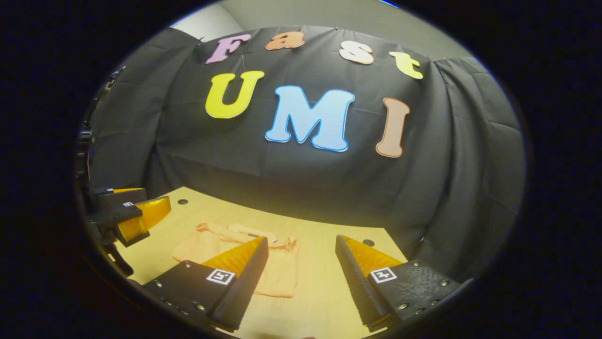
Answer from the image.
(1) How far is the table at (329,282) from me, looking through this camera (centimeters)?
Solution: Approximately 32 cm.
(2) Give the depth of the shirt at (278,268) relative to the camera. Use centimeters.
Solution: Around 36 cm.
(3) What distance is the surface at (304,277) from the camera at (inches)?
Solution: Estimated at 13 in.
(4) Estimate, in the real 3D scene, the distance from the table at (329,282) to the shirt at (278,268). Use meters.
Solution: Around 0.16 m, point to point.
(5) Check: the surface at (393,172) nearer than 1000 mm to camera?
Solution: yes
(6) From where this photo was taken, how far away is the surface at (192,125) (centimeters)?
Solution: It's 62 cm away.
